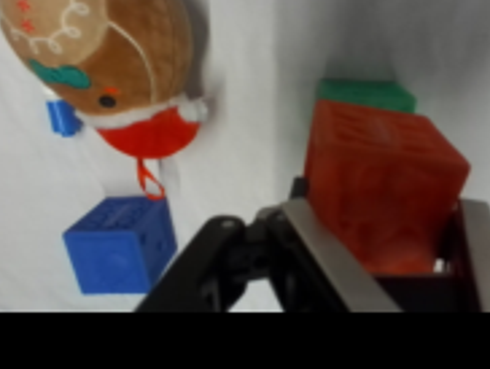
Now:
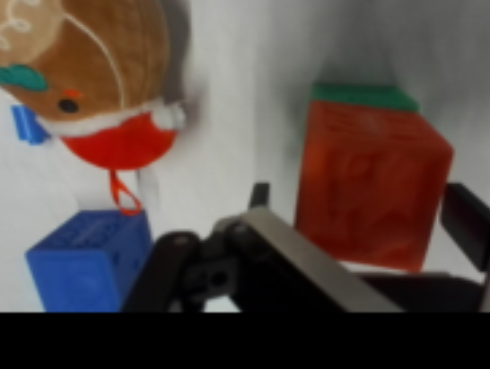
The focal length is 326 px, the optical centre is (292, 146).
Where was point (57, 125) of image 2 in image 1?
[96, 118]
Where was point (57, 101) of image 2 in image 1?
[98, 97]
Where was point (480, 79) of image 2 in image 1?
[471, 74]
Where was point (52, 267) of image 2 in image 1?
[87, 247]
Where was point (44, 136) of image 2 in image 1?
[76, 128]
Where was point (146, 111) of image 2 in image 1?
[173, 106]
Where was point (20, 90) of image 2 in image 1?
[65, 87]
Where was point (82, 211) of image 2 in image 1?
[108, 197]
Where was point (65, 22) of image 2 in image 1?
[110, 29]
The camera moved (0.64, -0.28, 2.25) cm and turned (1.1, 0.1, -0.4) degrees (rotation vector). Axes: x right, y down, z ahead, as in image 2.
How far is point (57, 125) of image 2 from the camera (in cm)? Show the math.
Same point in image 1: (96, 118)
Lens distortion: small
Corrected for the turn = (96, 118) rotated by (-1.1, -0.1, 0.4) degrees = (96, 123)
Shift in x = 96 − 57 = 39 px
Pixels from centre = 96 − 292 = -196 px
Depth = (focal length × move right − pixels from centre × move ahead) ÷ shift = (326 × 0.64 − (-196) × 2.25) ÷ 39 = (208.64 − (-441)) ÷ 39 = 649.64 ÷ 39 = 16.7 cm
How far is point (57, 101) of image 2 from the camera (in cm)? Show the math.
Same point in image 1: (98, 97)
Lens distortion: small
Corrected for the turn = (98, 97) rotated by (-1.1, -0.1, 0.4) degrees = (98, 102)
Shift in x = 98 − 57 = 41 px
Pixels from centre = 98 − 292 = -194 px
Depth = (focal length × move right − pixels from centre × move ahead) ÷ shift = (326 × 0.64 − (-194) × 2.25) ÷ 41 = (208.64 − (-436.5)) ÷ 41 = 645.14 ÷ 41 = 15.7 cm
